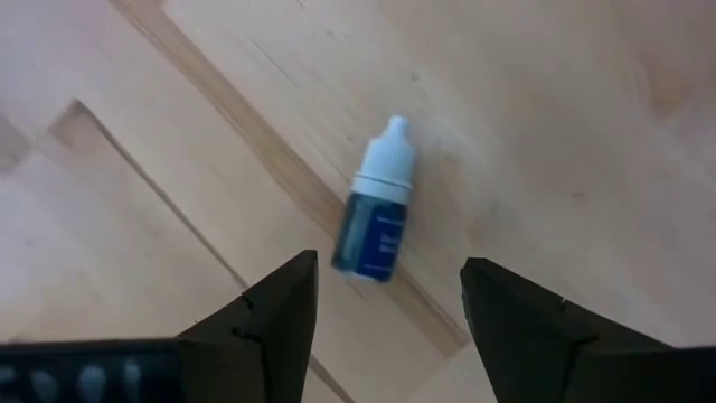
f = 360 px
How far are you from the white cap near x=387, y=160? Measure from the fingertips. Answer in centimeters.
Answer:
3.2
